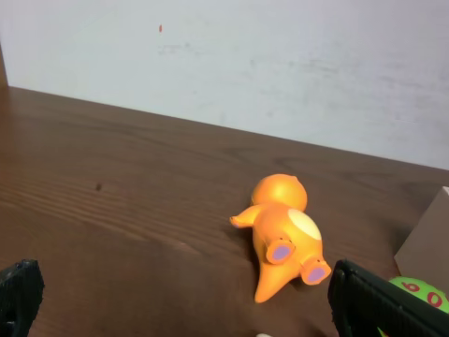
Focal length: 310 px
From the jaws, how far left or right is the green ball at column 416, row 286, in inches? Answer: 7.5 in to the right
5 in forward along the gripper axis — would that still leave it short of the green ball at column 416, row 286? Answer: no
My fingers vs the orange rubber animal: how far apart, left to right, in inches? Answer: 3.7 in to the right
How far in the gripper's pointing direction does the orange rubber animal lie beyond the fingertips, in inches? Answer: roughly 5.6 in
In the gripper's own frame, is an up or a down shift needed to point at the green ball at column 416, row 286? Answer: down
